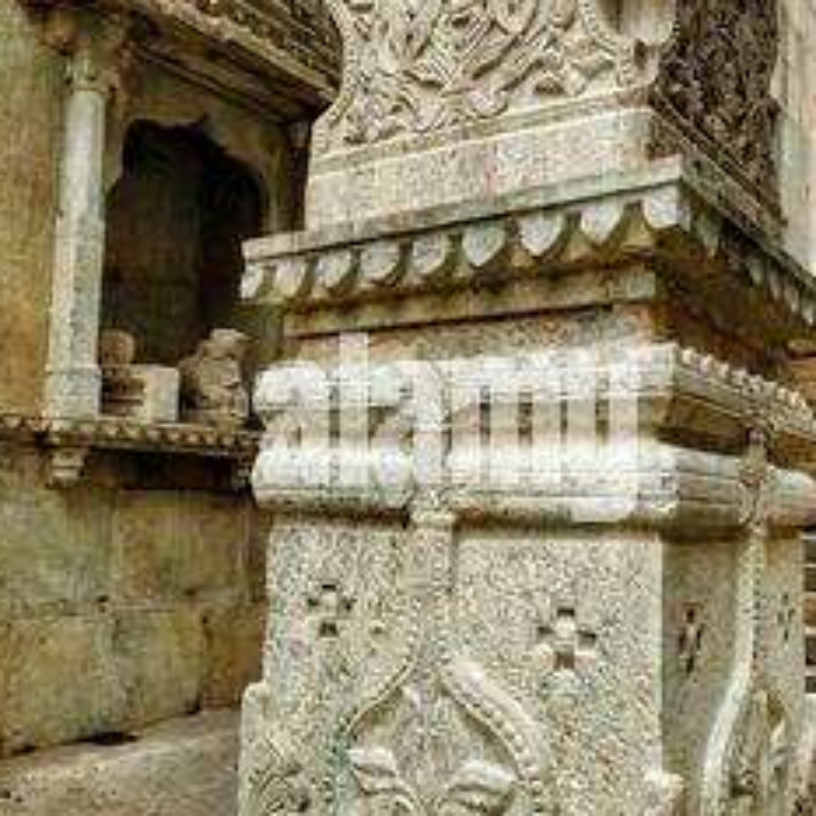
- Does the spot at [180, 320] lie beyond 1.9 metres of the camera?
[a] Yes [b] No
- a
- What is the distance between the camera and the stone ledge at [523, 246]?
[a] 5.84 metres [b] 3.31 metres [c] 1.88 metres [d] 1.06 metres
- d
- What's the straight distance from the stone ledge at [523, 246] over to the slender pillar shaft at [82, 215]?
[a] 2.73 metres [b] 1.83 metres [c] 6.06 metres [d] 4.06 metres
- a
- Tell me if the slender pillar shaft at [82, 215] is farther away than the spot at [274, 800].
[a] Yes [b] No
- a
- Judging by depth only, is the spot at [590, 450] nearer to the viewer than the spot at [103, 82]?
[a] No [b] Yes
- b
